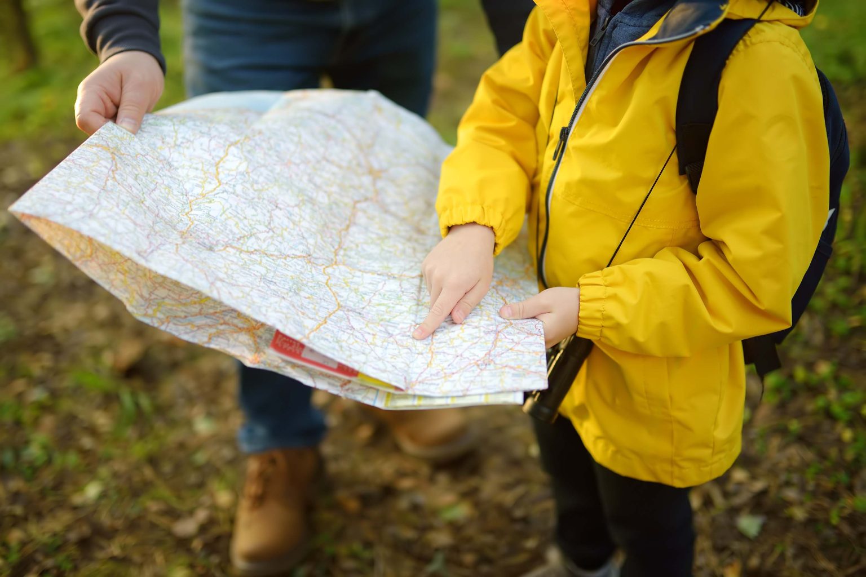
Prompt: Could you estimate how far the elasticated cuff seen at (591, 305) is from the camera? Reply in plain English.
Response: The elasticated cuff seen at (591, 305) sits about 771 mm away.

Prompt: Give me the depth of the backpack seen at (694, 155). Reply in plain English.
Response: 738 mm, roughly.

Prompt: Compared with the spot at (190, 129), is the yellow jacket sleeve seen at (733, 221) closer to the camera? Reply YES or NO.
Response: YES

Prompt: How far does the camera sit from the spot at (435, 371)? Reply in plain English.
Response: It's 756 mm away.

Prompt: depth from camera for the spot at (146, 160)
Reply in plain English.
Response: 802 mm.

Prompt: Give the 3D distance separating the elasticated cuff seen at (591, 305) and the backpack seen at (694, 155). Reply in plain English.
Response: Approximately 158 mm.

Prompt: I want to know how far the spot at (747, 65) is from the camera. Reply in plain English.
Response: Around 698 mm.

